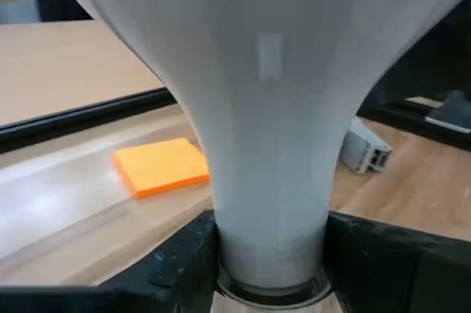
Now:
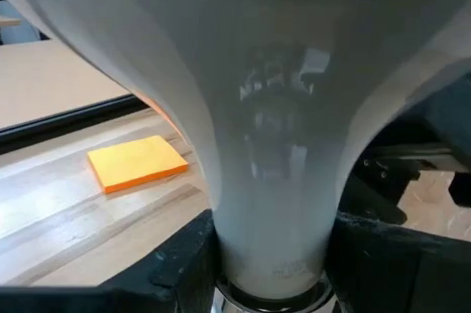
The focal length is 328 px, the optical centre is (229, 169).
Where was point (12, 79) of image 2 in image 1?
[23, 63]
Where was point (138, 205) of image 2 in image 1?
[171, 214]
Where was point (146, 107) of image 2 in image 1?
[169, 103]
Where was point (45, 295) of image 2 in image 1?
on the gripper
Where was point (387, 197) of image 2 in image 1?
moved
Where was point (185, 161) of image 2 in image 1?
hidden
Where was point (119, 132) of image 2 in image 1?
[142, 131]
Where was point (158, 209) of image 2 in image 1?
hidden
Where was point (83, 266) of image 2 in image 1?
hidden
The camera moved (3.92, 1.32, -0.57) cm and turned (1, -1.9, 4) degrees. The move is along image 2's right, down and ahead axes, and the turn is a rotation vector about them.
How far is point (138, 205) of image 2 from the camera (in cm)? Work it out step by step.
In image 1: (171, 214)
Lens distortion: small
Corrected for the turn = (171, 214) rotated by (-1, 1.9, -4) degrees = (185, 223)
Parallax in x = 185 - 138 = 47 px
Pixels from centre = 185 - 229 = -44 px
Depth = (focal length * move right - pixels from centre * move ahead) / parallax = (328 * 3.92 - (-44) * (-0.57)) / 47 = (1285.76 - 25.08) / 47 = 1260.68 / 47 = 26.8 cm
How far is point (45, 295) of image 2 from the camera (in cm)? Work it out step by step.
In image 1: it moves with the camera, so can't triangulate
Depth by eye: about 3.4 cm
